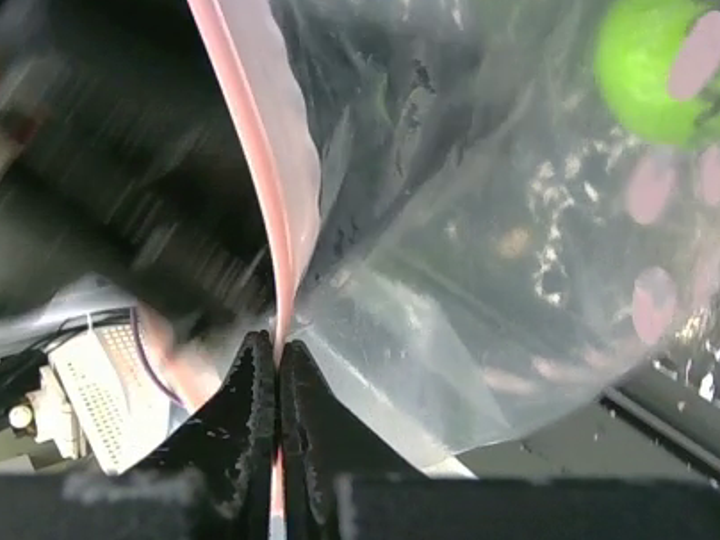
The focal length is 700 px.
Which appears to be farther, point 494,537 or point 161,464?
point 161,464

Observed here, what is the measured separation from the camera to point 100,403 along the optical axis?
1019 mm

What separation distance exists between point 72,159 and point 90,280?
0.035 meters

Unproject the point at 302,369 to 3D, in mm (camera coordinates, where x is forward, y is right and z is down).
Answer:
(117, -10, 17)

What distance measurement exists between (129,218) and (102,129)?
0.081 ft

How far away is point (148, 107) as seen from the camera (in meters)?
0.132

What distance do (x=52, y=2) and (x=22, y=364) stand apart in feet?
2.955

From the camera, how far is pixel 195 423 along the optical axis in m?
0.092

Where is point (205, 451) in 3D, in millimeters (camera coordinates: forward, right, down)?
(84, -19, 22)

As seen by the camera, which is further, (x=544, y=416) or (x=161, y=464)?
(x=544, y=416)

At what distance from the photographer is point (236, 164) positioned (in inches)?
6.08

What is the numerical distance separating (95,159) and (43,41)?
2.7 cm

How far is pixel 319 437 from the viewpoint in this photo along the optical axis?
0.296 feet

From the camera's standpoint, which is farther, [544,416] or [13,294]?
[544,416]

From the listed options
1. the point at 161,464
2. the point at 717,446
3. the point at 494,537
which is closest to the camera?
the point at 494,537

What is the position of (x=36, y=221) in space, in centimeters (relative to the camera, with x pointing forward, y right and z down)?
(14.1, -6.8, -1.0)

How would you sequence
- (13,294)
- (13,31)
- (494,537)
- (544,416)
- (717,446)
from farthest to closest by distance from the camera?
(544,416) → (717,446) → (13,294) → (13,31) → (494,537)

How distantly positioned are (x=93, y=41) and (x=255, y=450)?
82 millimetres

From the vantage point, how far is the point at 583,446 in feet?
1.527

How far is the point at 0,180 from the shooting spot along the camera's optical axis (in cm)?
13.2

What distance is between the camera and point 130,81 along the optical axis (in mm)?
128

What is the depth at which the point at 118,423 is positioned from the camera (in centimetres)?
101.7

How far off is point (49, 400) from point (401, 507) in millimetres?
1536
